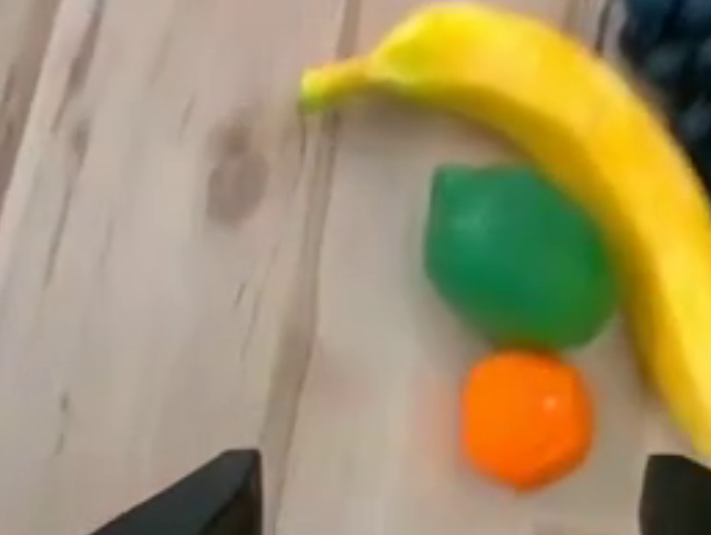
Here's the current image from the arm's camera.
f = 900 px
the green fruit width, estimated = 5.6 cm.
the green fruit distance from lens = 26.8 cm.
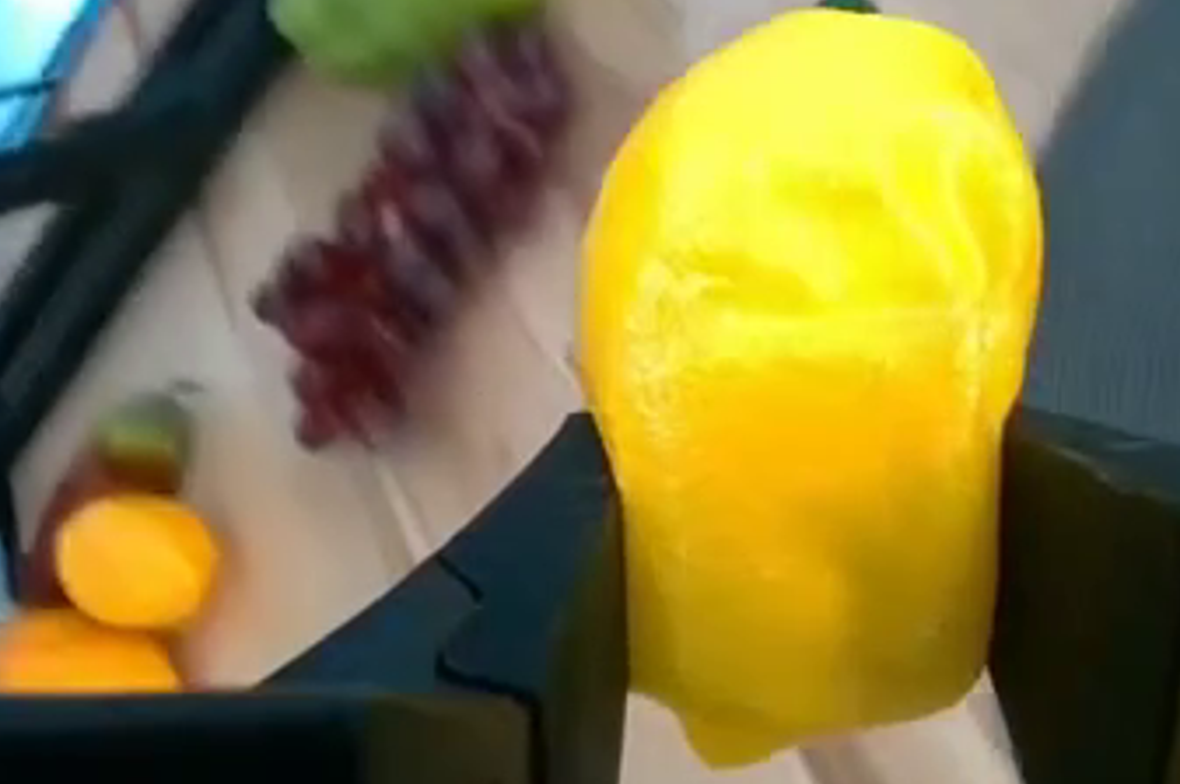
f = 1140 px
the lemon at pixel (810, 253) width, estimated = 3.5 cm.
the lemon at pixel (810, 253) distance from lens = 8.9 cm.
